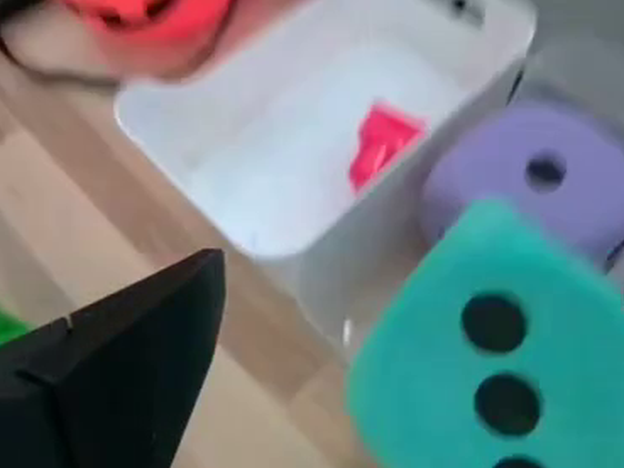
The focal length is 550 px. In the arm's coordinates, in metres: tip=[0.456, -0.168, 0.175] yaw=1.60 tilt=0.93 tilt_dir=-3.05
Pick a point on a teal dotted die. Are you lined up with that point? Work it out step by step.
Teal dotted die: pixel (514, 340)
Where the gripper would land if it went straight down: (431, 344)
Gap right in the image ≈ 0.023 m
Gap up in the image ≈ 0.000 m
Image right, in the arm's axes = (cos(yaw), sin(yaw)) = (cos(1.60), sin(1.60)) = (-0.029, 1.000)
Image up, in the arm's axes = (-sin(yaw), cos(yaw)) = (-1.000, -0.029)
Move = gap right · image right + gap up · image up = 0.023 · (-0.029, 1.000) + 0.000 · (-1.000, -0.029) = (-0.001, 0.023) m
Target = tip + move = (0.456, -0.168) + (-0.001, 0.023) = (0.455, -0.145) m
Length of the move = √((-0.001)² + 0.023²) = 0.023 m
Lined up (within 0.02 m)? 0.023 ≥ 0.02, so no
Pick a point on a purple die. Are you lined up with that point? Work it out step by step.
Purple die: pixel (538, 188)
Where the gripper would land if it went straight down: (431, 344)
Gap right in the image ≈ 0.050 m
Gap up in the image ≈ 0.082 m
Image right, in the arm's axes = (cos(yaw), sin(yaw)) = (cos(1.60), sin(1.60)) = (-0.029, 1.000)
Image up, in the arm's axes = (-sin(yaw), cos(yaw)) = (-1.000, -0.029)
Move = gap right · image right + gap up · image up = 0.050 · (-0.029, 1.000) + 0.082 · (-1.000, -0.029) = (-0.083, 0.048) m
Target = tip + move = (0.456, -0.168) + (-0.083, 0.048) = (0.373, -0.120) m
Length of the move = √((-0.083)² + 0.048²) = 0.096 m
Lined up (within 0.02 m)? 0.096 ≥ 0.02, so no
